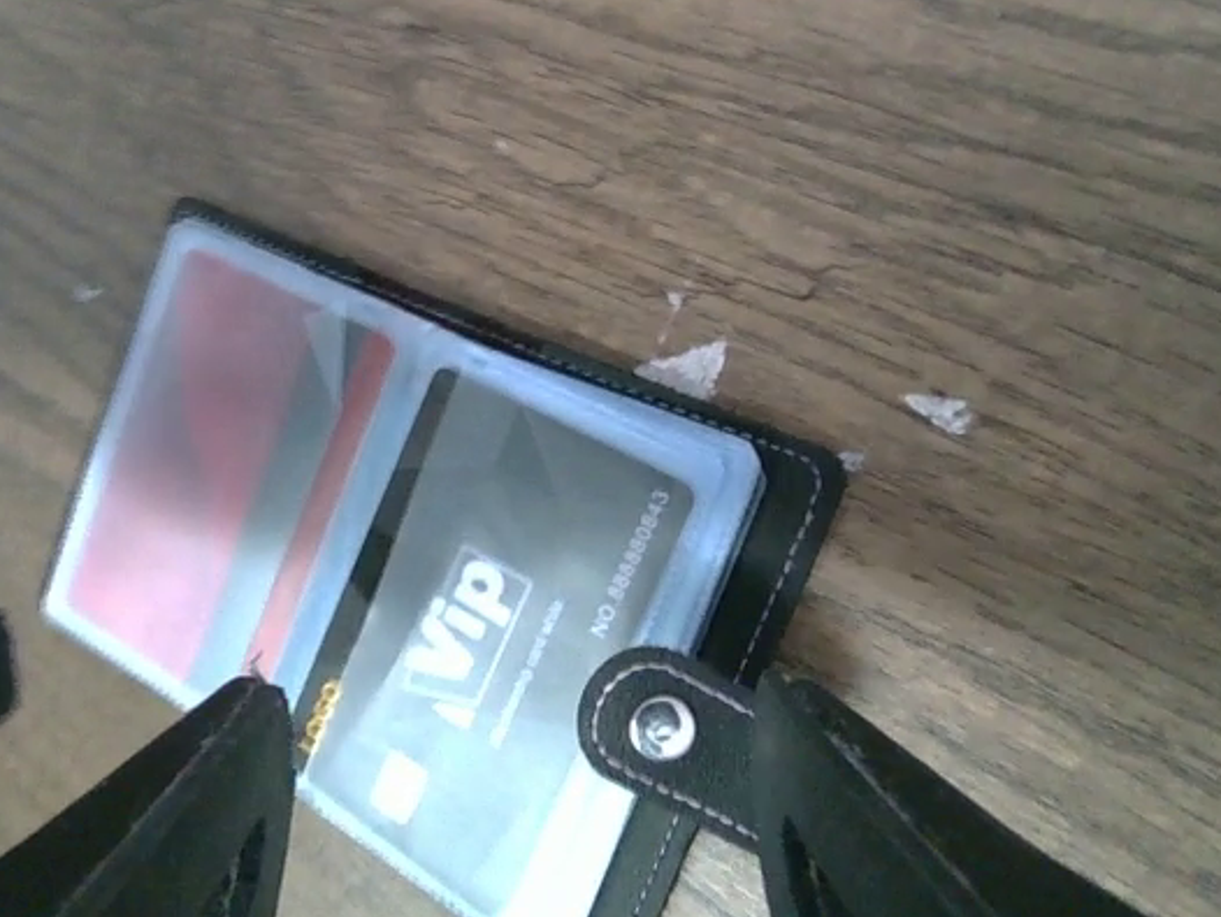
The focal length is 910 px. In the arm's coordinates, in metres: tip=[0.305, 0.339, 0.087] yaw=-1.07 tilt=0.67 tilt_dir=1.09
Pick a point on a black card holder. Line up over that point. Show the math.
Black card holder: at (785, 532)
Spot straight below the gripper: (634, 667)
Gap right in the picture ≈ 0.019 m
Gap up in the picture ≈ 0.019 m
Picture right, in the arm's axes = (cos(yaw), sin(yaw)) = (cos(-1.07), sin(-1.07)) = (0.480, -0.877)
Picture up, in the arm's axes = (-sin(yaw), cos(yaw)) = (0.877, 0.480)
Move = gap right × picture right + gap up × picture up = 0.019 × (0.480, -0.877) + 0.019 × (0.877, 0.480) = (0.026, -0.008) m
New position = tip + move = (0.305, 0.339) + (0.026, -0.008) = (0.331, 0.331) m
Length of the move = √(0.026² + (-0.008)²) = 0.027 m
Lined up before moving (within 0.02 m)? 0.027 ≥ 0.02, so no
